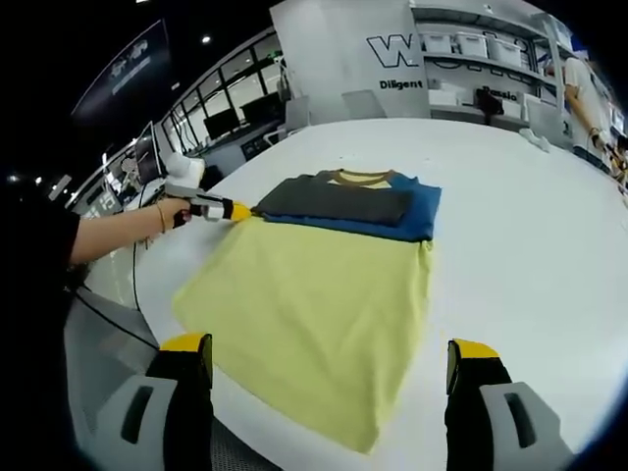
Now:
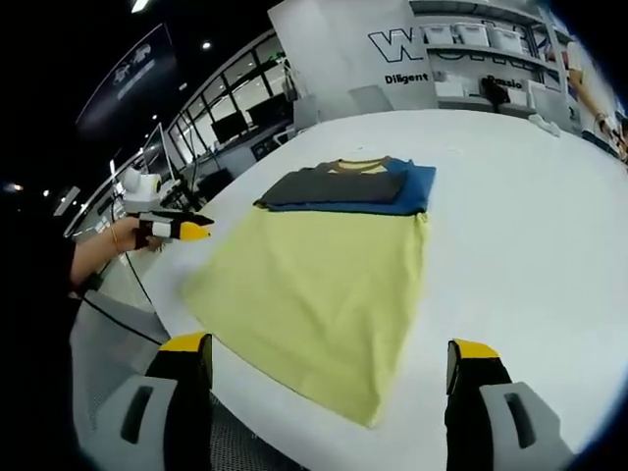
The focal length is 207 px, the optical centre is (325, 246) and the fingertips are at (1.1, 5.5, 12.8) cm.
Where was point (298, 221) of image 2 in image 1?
[296, 235]
